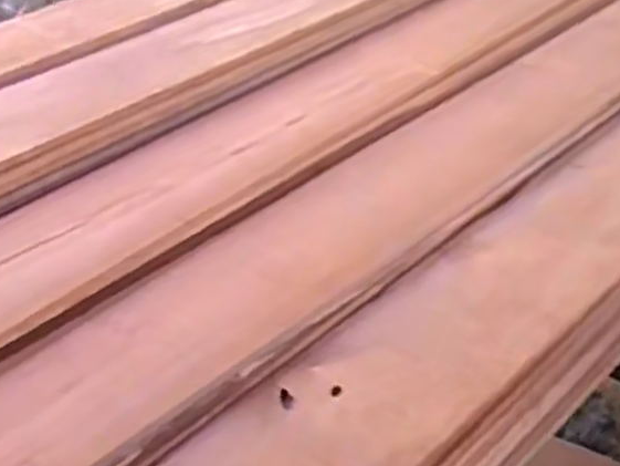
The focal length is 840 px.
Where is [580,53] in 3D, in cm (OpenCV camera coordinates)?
(46.4, -30.9, 152.0)

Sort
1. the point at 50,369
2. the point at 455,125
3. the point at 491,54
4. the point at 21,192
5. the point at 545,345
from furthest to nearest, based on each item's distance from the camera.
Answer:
the point at 491,54
the point at 455,125
the point at 21,192
the point at 545,345
the point at 50,369

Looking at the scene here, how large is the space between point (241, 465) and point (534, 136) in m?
0.73

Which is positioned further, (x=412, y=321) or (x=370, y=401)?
(x=412, y=321)

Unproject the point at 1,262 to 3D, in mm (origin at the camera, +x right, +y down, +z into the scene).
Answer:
(-382, 37, 1009)

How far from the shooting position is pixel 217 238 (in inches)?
43.14

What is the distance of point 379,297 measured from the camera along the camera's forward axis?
1030mm

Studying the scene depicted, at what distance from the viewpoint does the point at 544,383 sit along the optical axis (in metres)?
0.99

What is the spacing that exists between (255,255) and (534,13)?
0.89 metres

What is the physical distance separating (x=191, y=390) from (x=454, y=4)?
1.08 m

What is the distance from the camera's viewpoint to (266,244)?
1.09m

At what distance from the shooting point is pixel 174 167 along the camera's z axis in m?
1.18

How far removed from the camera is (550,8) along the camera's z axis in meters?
1.69

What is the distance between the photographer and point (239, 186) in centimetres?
116.4

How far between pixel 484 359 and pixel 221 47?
72.1 centimetres

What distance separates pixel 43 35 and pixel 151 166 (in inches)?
16.47

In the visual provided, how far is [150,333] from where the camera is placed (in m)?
0.95

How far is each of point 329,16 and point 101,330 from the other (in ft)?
2.68

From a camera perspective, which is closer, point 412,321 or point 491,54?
point 412,321

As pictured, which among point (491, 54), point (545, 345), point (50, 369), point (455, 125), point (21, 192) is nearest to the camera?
point (50, 369)

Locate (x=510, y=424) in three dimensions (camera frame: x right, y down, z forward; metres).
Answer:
(0.217, 0.211, 0.948)

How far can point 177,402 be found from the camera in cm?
86.9

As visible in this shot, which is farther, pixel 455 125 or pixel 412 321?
pixel 455 125
